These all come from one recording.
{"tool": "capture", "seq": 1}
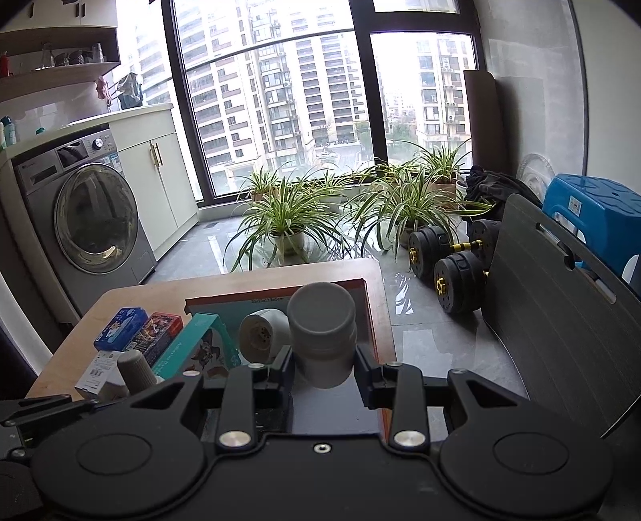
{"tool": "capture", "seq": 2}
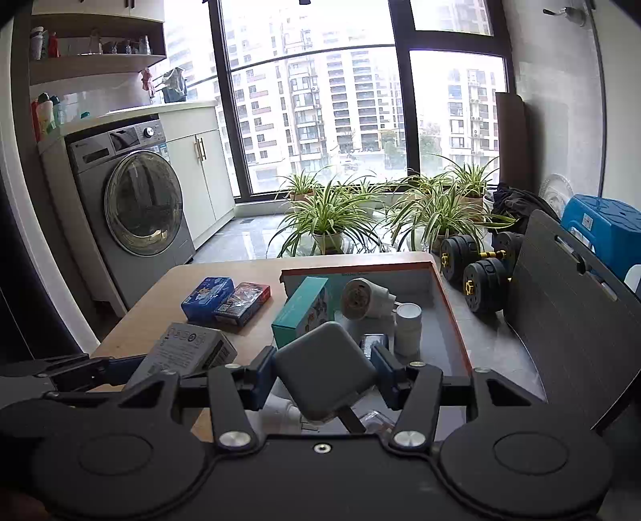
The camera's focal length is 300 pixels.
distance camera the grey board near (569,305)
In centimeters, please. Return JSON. {"result_cm": 52.3}
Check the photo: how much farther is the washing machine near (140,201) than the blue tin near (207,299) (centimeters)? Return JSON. {"result_cm": 67.9}
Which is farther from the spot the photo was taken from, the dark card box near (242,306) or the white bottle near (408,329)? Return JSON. {"result": "dark card box"}
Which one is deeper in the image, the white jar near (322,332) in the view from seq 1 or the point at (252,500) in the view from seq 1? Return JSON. {"result": "white jar near (322,332) in the view from seq 1"}
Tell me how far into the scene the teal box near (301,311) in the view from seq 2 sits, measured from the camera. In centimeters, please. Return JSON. {"result_cm": 31.9}
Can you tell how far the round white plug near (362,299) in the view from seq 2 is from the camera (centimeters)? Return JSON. {"result_cm": 37.5}
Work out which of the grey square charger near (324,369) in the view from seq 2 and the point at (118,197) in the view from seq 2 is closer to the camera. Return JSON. {"result": "grey square charger near (324,369) in the view from seq 2"}
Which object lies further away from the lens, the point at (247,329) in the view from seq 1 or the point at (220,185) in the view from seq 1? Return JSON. {"result": "point at (220,185) in the view from seq 1"}
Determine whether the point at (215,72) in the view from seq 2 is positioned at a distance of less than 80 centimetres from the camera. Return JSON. {"result": false}
